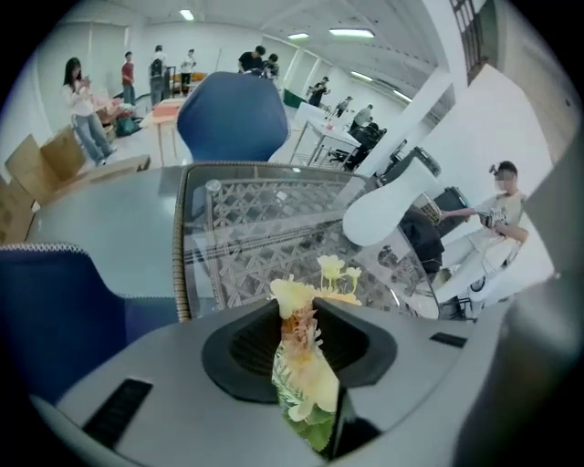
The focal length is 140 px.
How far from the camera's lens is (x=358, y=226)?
26.1 cm

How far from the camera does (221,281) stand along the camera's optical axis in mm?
180

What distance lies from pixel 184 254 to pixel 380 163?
293.1 cm

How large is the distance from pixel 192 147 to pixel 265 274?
593 mm

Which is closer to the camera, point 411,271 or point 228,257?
point 228,257

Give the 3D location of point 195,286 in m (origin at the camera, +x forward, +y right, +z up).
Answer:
(0.160, -0.135, -0.077)

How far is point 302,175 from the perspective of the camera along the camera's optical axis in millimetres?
383

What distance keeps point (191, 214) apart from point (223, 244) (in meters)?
0.08

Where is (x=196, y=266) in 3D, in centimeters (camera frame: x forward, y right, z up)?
(17.4, -14.2, -5.2)

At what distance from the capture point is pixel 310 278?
0.765ft

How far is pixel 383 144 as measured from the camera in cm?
185.3

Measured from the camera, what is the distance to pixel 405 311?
0.27 metres

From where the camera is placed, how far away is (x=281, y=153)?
209.8cm

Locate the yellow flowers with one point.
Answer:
(308,373)

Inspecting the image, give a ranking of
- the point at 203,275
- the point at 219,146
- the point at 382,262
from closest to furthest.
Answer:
the point at 203,275 → the point at 382,262 → the point at 219,146

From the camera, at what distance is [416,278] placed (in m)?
0.35

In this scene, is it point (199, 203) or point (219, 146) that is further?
point (219, 146)

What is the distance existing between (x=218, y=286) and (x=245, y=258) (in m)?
0.06
